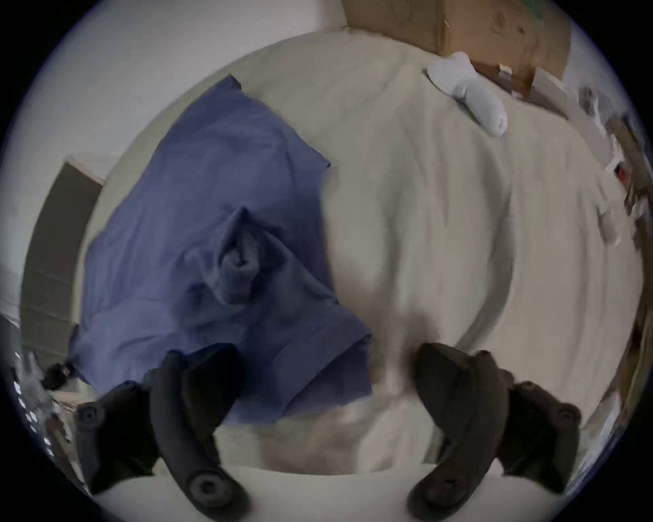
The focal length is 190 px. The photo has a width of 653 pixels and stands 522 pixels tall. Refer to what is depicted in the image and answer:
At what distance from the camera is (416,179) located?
10.3 cm

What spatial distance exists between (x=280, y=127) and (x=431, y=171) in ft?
0.429

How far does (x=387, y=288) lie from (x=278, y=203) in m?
0.084

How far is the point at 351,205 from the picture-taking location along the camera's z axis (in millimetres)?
107

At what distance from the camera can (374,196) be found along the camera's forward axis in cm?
10.5

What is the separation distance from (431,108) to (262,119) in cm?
16.0

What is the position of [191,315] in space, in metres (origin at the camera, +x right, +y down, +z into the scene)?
(-0.090, 0.036, 0.107)

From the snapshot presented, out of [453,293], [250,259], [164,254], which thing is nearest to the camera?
[453,293]

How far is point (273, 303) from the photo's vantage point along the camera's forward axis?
0.102 m

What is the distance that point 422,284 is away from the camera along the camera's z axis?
0.088 metres

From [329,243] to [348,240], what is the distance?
11 millimetres

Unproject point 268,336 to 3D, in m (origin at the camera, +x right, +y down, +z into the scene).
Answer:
(-0.031, 0.040, 0.095)

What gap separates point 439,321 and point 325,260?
6.8cm

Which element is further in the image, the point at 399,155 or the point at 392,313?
the point at 399,155

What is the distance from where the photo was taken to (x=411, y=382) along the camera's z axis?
0.083 metres

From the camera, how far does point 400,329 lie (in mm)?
86

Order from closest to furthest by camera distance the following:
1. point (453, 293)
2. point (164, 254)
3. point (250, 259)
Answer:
1. point (453, 293)
2. point (250, 259)
3. point (164, 254)

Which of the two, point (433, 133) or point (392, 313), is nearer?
point (392, 313)

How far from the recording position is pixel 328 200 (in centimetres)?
11.3

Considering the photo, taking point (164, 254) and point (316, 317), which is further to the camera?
point (164, 254)

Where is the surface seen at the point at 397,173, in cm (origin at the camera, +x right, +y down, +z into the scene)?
(4.4, -5.4, 10.6)

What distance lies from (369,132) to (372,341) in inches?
5.46

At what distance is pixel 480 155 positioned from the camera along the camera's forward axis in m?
0.099
